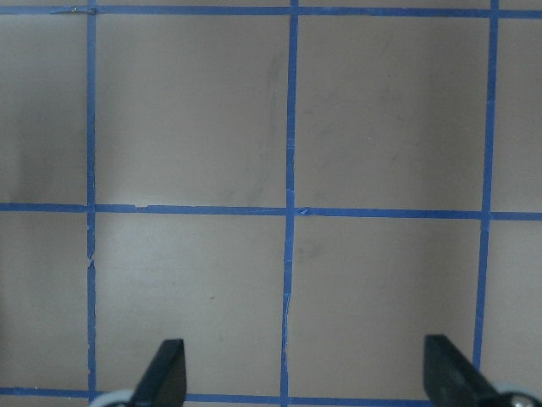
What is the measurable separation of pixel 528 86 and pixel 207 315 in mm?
473

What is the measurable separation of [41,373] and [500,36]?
2.287 ft

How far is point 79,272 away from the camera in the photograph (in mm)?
486

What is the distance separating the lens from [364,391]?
0.491m

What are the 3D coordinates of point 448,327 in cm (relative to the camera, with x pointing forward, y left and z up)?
(48.4, -21.7, -15.1)

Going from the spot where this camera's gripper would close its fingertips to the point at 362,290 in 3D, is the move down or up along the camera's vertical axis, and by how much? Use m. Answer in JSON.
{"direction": "down", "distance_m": 0.047}

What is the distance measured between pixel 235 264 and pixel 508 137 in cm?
36.0

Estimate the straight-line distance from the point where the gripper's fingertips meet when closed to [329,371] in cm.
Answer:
36.8

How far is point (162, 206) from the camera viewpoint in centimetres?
47.9

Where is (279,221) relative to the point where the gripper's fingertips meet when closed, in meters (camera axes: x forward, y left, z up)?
(0.318, 0.004, 0.037)

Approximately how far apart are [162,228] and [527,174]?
0.445m

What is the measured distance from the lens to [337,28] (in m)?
0.461

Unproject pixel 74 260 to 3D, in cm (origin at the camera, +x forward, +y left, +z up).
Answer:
(48.5, 24.4, -6.9)

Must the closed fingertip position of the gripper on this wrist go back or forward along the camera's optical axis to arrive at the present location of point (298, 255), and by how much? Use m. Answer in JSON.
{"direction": "forward", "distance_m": 0.321}

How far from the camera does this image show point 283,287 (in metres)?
0.484

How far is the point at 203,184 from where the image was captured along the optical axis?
1.564ft

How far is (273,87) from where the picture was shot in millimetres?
467

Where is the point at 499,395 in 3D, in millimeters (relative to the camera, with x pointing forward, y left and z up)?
(112, -65, -54)

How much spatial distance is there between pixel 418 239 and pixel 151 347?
0.357 meters

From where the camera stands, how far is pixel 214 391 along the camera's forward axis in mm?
495

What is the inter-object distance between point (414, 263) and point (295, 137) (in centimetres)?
21.0

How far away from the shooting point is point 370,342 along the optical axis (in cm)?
48.7
